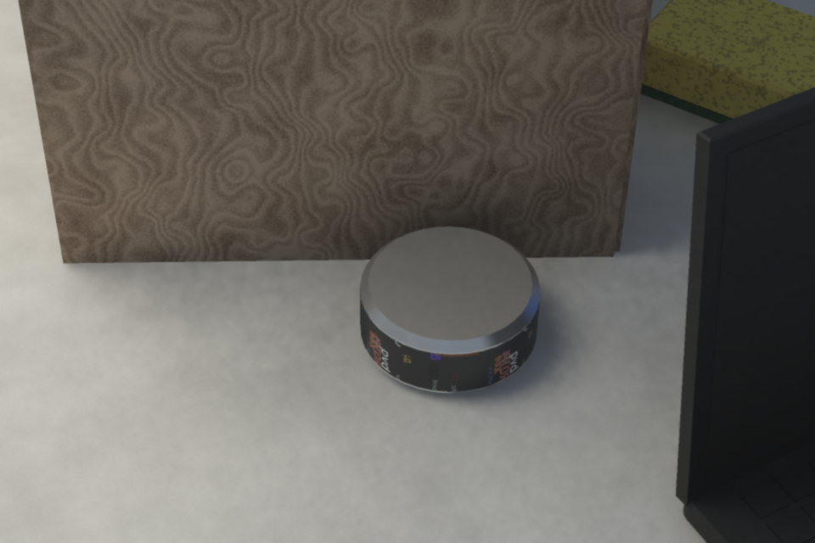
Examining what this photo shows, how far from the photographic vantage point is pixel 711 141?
0.64 m

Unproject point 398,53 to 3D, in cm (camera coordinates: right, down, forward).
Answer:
(-0.4, -9.9, 79.2)

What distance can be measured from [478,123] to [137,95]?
0.16 meters

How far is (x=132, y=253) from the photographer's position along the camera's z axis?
2.864ft

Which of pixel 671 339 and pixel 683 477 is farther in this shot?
pixel 671 339

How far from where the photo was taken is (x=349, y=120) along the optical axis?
32.22 inches

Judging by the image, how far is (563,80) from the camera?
806 millimetres

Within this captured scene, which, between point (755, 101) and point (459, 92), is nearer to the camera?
point (459, 92)

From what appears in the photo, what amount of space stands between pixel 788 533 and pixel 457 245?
20.8 cm

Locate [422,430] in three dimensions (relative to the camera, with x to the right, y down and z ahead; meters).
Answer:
(0.007, 0.073, 0.799)

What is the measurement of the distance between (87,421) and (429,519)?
166mm

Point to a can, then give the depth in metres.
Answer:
[449,309], 0.806 metres

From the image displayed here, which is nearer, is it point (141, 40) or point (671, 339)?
point (141, 40)

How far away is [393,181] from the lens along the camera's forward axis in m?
0.84

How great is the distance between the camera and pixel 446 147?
0.83 m

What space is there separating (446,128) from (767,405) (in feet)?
0.65

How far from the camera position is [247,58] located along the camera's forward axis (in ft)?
2.60

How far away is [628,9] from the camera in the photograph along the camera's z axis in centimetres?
78.0
